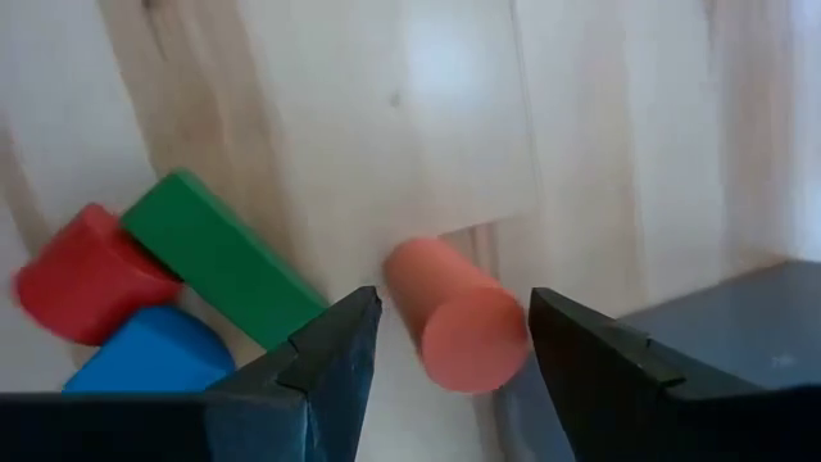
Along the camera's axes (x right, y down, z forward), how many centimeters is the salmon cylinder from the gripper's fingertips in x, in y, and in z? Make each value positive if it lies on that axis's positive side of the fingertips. (-0.1, 0.1, -0.6)
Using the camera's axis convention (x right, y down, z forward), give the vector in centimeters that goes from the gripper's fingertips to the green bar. (-7.3, -0.9, 2.2)
